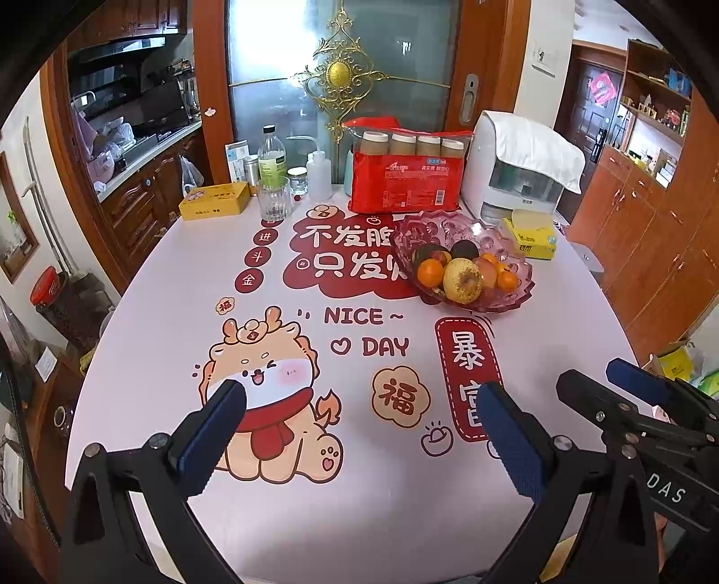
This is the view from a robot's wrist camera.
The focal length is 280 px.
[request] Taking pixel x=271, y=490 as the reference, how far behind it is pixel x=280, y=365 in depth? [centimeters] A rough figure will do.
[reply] Roughly 11 centimeters
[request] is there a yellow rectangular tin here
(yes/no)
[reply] Yes
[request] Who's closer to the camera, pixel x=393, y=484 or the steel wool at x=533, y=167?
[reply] Not visible
